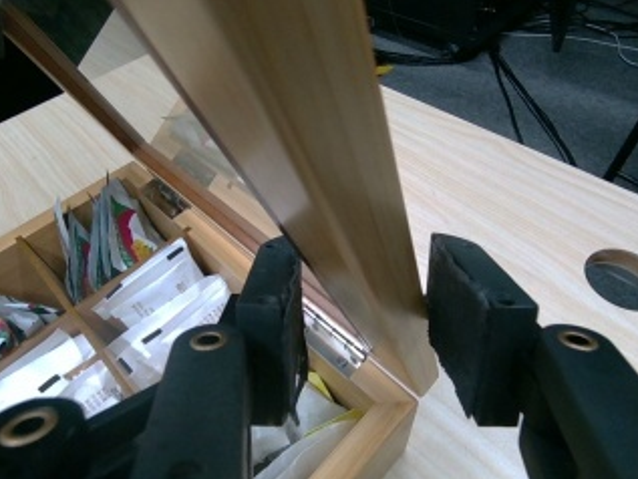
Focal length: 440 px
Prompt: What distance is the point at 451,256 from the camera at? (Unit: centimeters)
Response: It's 9.0 cm away.

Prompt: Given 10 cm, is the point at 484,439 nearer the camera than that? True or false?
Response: false

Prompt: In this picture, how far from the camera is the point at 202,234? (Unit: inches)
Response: It's about 9.4 in away.

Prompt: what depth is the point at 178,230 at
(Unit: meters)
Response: Looks like 0.251 m.

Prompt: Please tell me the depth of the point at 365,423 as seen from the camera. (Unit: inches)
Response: The camera is 6.7 in from the point at 365,423.

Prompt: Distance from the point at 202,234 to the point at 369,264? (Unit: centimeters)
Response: approx 17.7 cm

